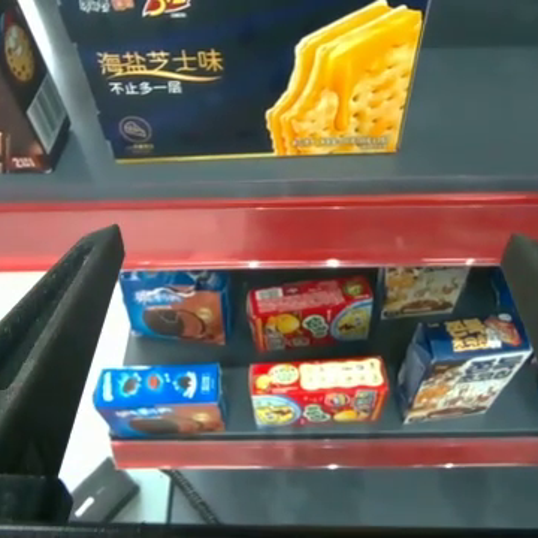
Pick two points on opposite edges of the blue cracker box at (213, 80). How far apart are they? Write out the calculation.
True size ≈ 15.0 cm
Endpoints: (88, 80), (411, 80)
Size in pixels = 411 − 88 = 323 px
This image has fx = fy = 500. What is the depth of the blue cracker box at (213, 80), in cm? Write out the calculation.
Distance from the camera = focal length × true size ÷ size in pixels = 500 × 15.0 ÷ 323 = 23.2 cm
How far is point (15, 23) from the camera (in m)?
0.226
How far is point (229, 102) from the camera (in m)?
0.237
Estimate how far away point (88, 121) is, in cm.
28.4
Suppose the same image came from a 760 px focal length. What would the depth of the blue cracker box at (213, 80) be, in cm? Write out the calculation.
Distance from the camera = focal length × true size ÷ size in pixels = 760 × 15.0 ÷ 323 = 35.3 cm
